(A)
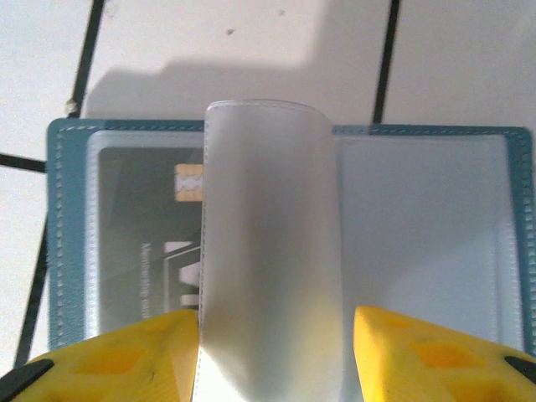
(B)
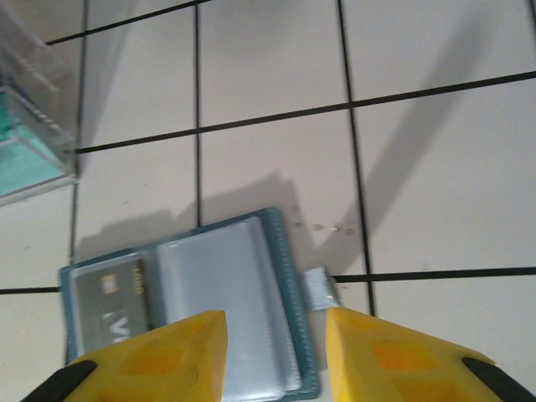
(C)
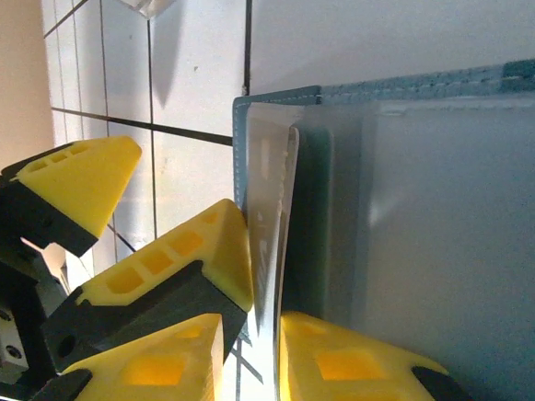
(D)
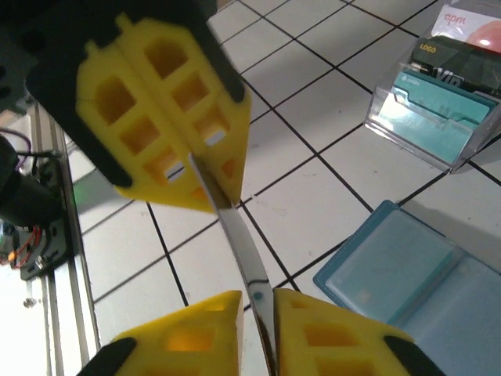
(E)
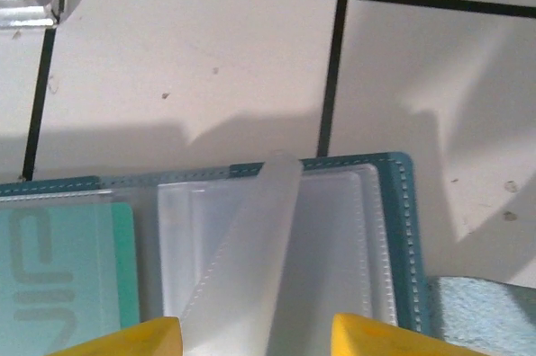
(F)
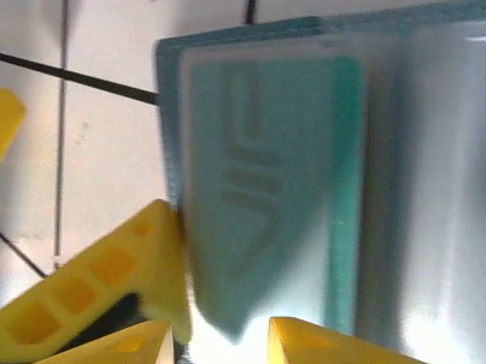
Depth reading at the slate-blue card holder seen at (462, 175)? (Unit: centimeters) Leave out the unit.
9.0
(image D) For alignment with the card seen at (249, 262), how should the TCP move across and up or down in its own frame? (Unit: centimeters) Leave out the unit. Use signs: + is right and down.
(-0.2, -1.0)
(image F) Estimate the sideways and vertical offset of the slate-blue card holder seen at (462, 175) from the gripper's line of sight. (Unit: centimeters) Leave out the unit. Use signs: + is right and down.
(+4.6, -3.1)
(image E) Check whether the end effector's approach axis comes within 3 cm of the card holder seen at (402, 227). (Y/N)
N
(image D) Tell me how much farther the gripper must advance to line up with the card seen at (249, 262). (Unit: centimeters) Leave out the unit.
0.7
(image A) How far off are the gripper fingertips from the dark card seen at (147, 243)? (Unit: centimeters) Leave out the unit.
4.5
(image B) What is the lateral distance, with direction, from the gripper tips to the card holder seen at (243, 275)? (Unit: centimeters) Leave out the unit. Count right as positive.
-1.6
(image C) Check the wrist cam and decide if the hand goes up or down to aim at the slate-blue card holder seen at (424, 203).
up
